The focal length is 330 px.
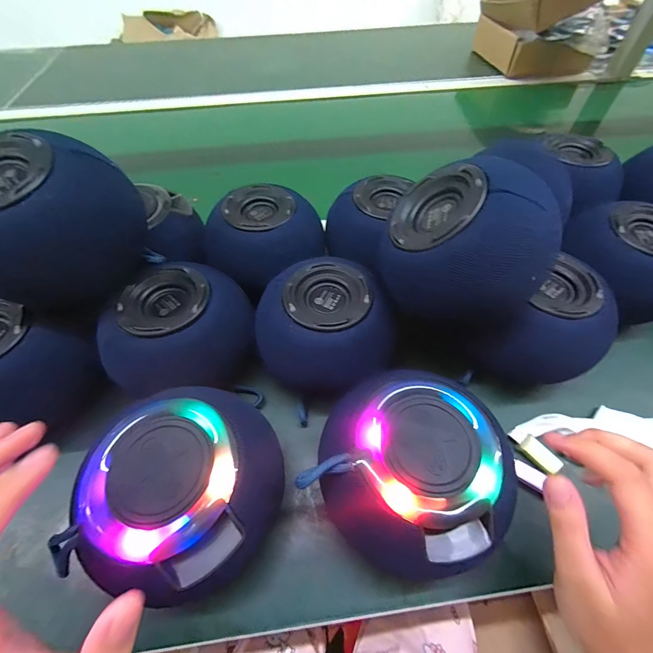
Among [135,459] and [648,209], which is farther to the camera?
[648,209]

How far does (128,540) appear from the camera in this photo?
0.615ft

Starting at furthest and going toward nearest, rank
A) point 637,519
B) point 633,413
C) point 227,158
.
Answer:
point 227,158, point 633,413, point 637,519

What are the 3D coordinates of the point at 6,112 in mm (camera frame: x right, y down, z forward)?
(-632, -422, 656)

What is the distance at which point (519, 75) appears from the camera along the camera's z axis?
0.750 meters

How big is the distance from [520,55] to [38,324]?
3.210ft

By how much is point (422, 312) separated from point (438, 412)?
11.0 cm

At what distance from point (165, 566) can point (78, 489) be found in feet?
0.237

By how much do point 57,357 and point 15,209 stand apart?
5.12 inches

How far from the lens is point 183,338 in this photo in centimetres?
26.9

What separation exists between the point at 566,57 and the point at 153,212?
93.0 centimetres

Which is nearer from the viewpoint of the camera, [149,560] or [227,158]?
[149,560]

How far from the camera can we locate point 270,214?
14.28 inches

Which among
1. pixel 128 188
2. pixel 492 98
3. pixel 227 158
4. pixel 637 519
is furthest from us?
pixel 492 98

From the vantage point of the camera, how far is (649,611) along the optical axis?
0.167 m

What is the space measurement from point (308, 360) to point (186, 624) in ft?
0.698

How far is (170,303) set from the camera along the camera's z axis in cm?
29.2

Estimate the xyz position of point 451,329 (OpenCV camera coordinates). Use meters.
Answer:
(0.117, 0.003, 0.311)

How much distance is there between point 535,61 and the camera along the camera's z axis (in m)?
0.726

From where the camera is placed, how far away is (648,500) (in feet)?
0.571

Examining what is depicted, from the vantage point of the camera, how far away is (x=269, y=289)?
1.009 ft

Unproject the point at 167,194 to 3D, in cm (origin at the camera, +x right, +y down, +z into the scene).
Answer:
(-17.5, -14.6, 36.7)

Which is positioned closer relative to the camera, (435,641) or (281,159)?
(435,641)
